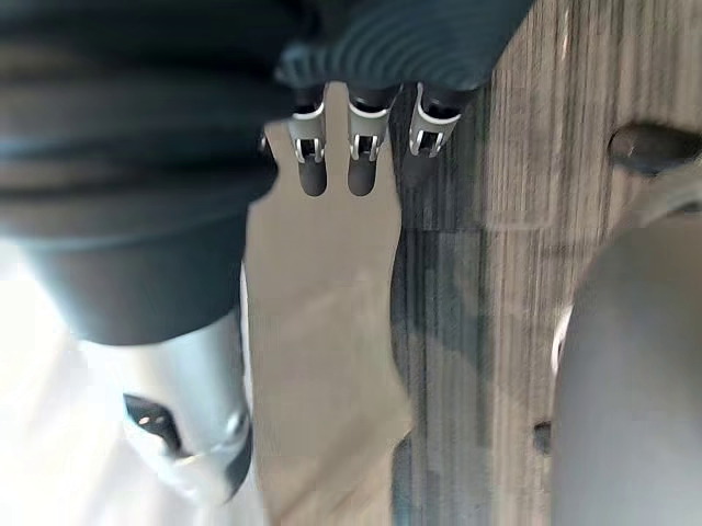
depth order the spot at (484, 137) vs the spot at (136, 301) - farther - the spot at (484, 137)
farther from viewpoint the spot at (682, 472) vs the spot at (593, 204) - the spot at (593, 204)
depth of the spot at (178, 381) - 71 mm
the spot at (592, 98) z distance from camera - 529 mm
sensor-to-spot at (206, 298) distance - 70 mm
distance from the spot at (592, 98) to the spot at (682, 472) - 605 mm
